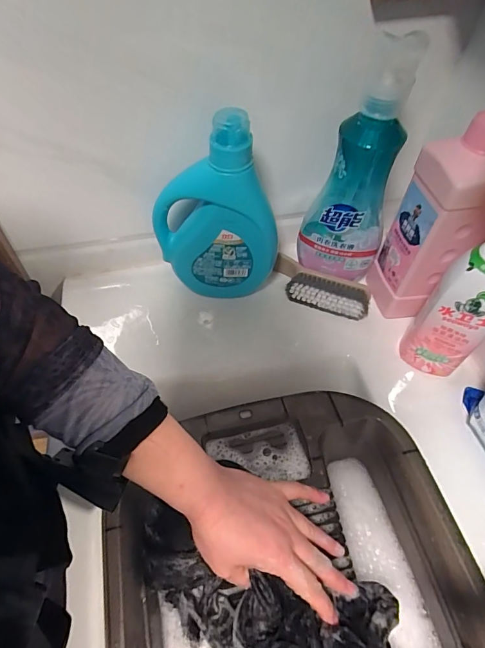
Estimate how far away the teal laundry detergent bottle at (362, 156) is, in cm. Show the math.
Opposite edges: (412, 31), (329, 276)
True size ≈ 28.7 cm
Apparent size = √((412 − 329)² + (276 − 31)²) = 259 px
Focal length ≈ 390 px
Depth = focal length × true size / apparent size = 390 × 28.7 / 259 = 43.2 cm
